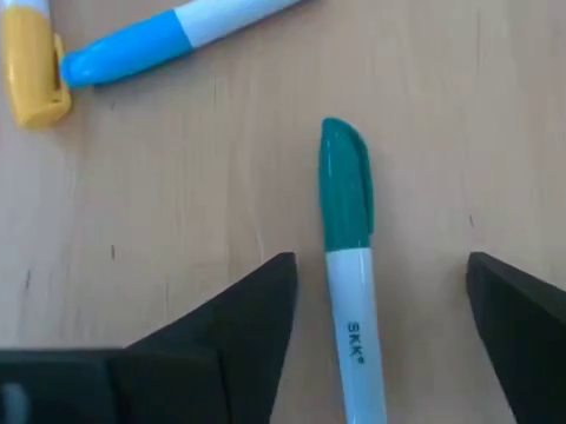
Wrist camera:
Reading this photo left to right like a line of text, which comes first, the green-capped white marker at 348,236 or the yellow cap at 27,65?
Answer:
The yellow cap.
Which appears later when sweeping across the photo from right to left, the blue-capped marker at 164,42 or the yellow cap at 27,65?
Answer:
The yellow cap.
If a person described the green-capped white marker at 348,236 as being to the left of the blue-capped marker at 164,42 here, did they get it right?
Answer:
No.
